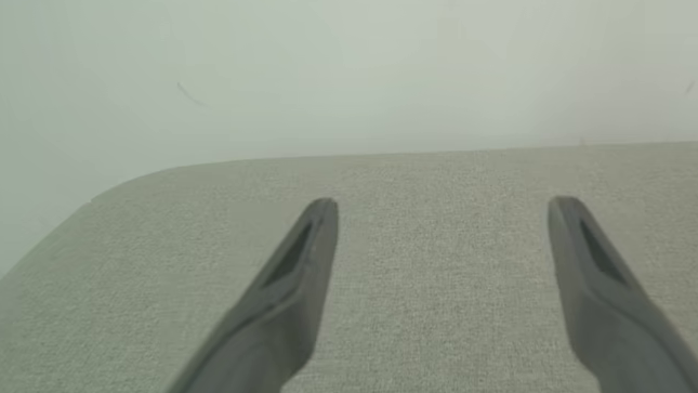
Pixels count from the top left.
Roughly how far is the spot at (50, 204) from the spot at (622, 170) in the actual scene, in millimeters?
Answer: 722
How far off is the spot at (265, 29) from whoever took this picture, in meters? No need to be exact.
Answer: 0.60
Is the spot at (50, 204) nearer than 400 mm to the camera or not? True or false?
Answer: false
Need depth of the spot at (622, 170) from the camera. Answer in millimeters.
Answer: 384
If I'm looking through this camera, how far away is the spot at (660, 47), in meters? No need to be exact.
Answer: 0.53
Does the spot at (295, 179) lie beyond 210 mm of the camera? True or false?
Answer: true
